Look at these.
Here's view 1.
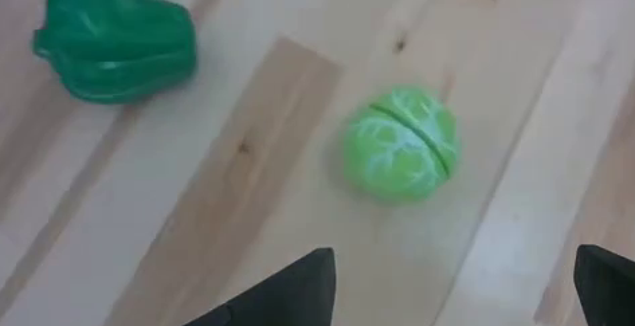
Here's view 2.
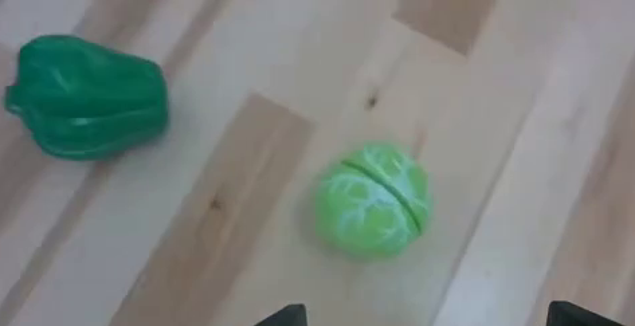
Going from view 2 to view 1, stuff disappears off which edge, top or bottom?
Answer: Top.
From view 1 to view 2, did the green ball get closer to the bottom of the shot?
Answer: Yes.
